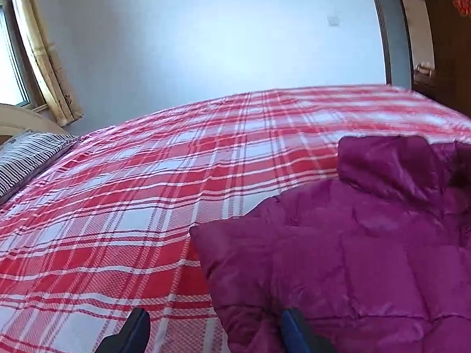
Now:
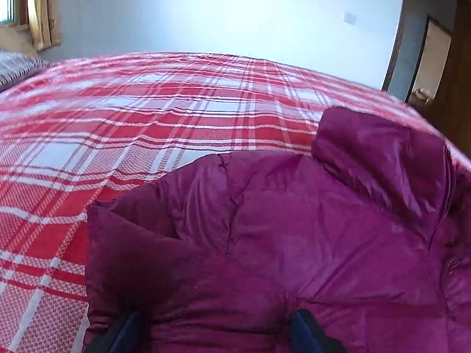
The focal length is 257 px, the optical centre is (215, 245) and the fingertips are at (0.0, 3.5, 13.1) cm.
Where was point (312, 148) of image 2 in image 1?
[338, 172]
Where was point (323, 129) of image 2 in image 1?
[341, 156]
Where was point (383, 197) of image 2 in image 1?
[397, 194]
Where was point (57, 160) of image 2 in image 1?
[140, 223]
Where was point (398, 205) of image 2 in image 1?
[409, 197]
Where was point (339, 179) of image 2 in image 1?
[363, 190]
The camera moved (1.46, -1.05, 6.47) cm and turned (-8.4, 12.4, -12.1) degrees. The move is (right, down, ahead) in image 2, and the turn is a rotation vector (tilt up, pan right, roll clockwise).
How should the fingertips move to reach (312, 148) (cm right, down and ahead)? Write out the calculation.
Match in image 1: (338, 172)
Lens distortion: too large to triangulate
Depth: about 18.5 cm
Right of the camera: about 7.8 cm
Down from the camera: about -7.7 cm
From the fingertips = (right, down, depth) - fingertips = (7.8, -7.7, 18.5) - (0.0, 3.5, 13.1) = (7.8, -11.2, 5.4) cm
Between the fingers? no
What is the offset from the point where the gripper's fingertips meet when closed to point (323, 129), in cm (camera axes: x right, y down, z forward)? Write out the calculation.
Match in image 1: (341, 156)
Lens distortion: too large to triangulate
Depth: about 17.3 cm
Right of the camera: about 8.5 cm
Down from the camera: about -9.1 cm
From the fingertips = (right, down, depth) - fingertips = (8.5, -9.1, 17.3) - (0.0, 3.5, 13.1) = (8.5, -12.6, 4.2) cm
Between the fingers? no
